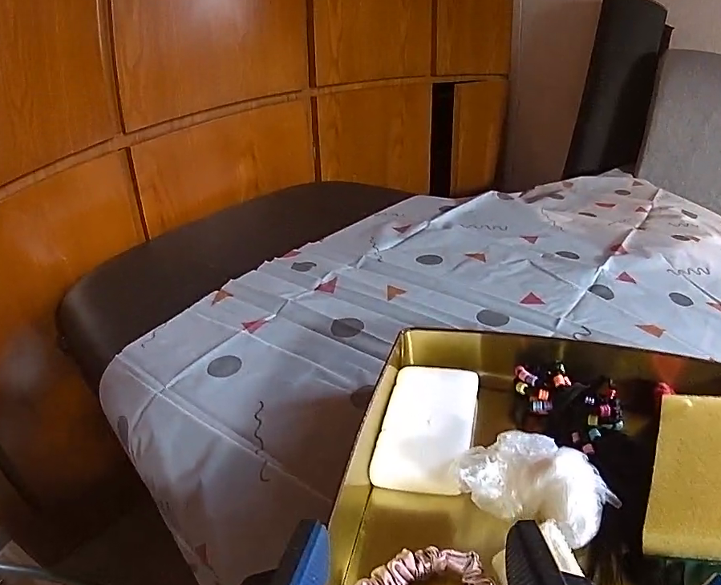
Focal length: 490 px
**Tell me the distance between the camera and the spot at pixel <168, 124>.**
72.9cm.

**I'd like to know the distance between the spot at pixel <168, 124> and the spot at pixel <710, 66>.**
108.1cm.

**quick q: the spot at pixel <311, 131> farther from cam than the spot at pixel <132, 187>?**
Yes.

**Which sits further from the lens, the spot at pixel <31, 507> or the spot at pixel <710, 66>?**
The spot at pixel <710, 66>.

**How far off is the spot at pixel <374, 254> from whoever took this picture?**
58.7cm.

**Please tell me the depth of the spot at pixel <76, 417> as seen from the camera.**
72.8cm.

